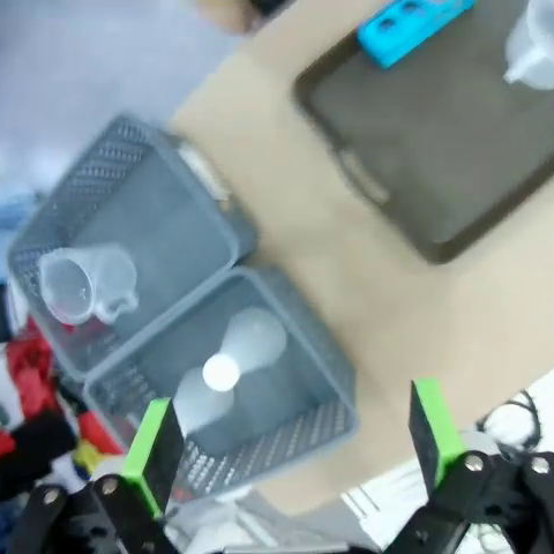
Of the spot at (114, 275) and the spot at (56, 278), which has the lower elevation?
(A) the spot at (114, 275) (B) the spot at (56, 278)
(A) the spot at (114, 275)
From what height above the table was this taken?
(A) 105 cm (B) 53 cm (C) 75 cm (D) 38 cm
(B) 53 cm
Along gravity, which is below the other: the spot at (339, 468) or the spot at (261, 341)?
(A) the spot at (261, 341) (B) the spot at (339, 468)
(B) the spot at (339, 468)
